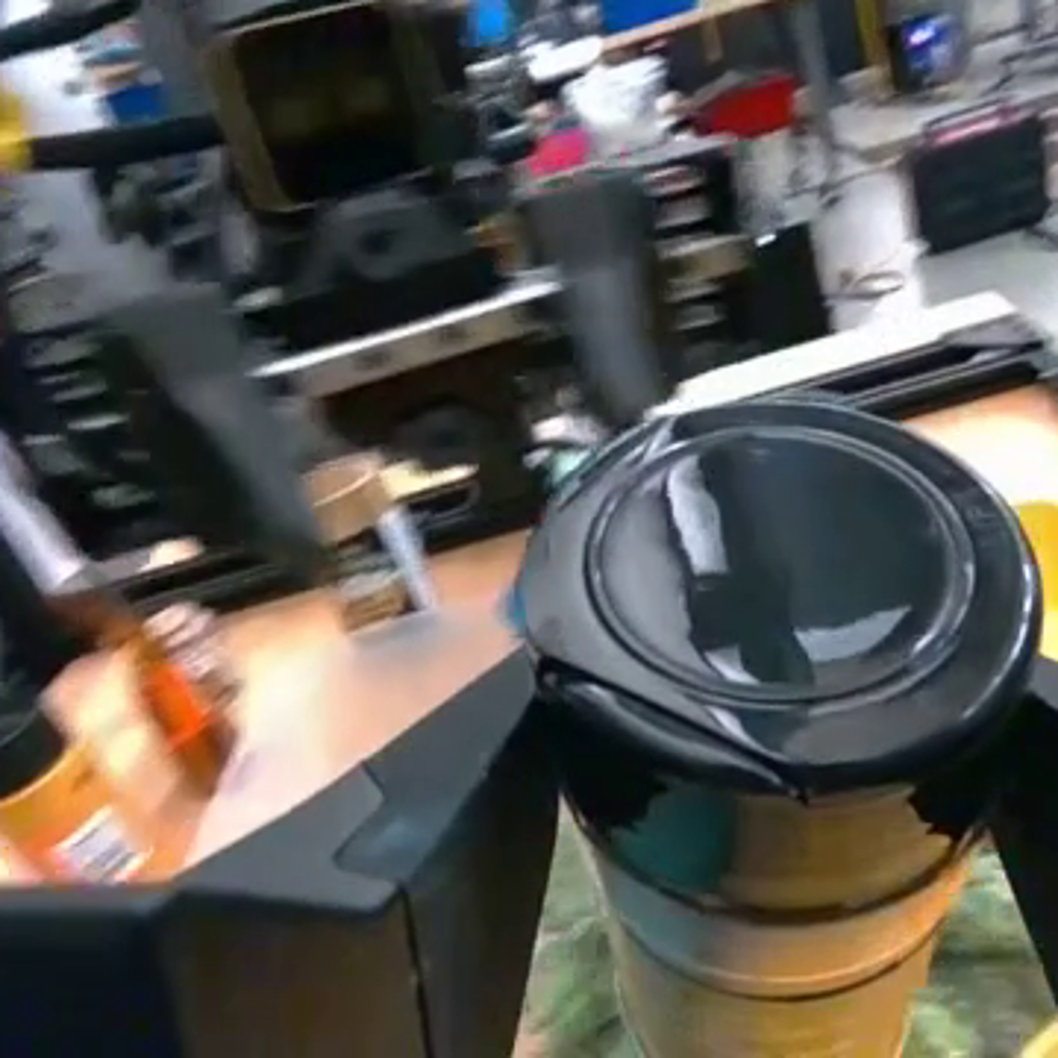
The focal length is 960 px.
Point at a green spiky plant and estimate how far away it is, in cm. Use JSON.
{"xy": [983, 1003], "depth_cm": 20.3}
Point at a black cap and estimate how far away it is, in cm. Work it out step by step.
Pixel: (780, 577)
Edges: (524, 596), (1038, 596)
Span in the image = 1038 - 524 = 514 px
True span ≈ 4.2 cm
Depth = focal length * true span / span in the image = 960 * 4.2 / 514 = 7.8 cm
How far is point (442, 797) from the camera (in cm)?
7.0
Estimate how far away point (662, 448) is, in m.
0.09
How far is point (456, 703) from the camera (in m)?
0.09
